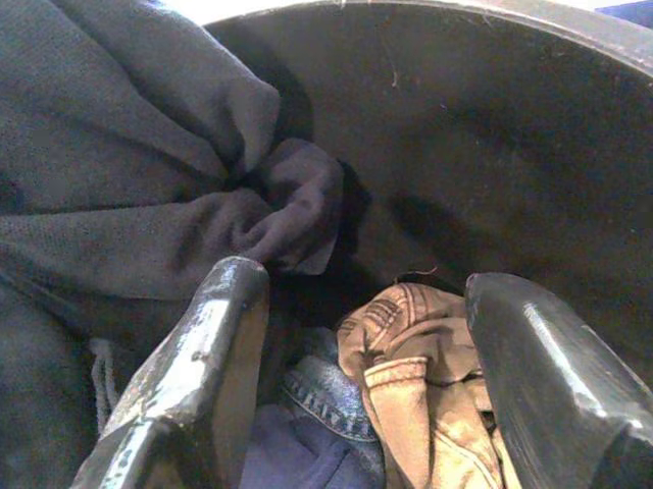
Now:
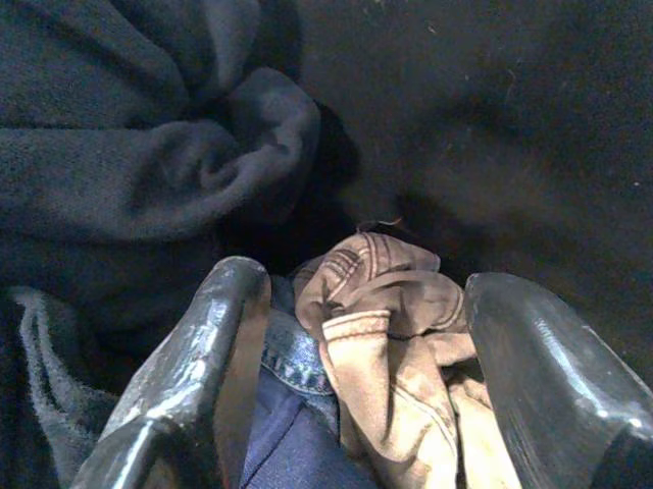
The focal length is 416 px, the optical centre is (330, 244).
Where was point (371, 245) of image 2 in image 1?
[409, 294]
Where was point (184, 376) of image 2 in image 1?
on the gripper
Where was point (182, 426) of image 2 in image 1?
on the gripper
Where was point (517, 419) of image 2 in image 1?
on the gripper
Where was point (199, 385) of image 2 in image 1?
on the gripper
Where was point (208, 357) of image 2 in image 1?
on the gripper
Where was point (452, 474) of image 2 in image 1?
out of view
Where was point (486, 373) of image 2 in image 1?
on the gripper
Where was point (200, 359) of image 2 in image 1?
on the gripper
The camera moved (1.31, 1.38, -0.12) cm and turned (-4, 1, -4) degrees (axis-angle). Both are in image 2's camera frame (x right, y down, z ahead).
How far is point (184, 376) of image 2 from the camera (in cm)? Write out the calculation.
Match in image 1: it moves with the camera, so can't triangulate
Estimated depth: about 6.0 cm
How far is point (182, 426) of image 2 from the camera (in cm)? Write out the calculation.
Match in image 1: it moves with the camera, so can't triangulate
Estimated depth: about 5.5 cm
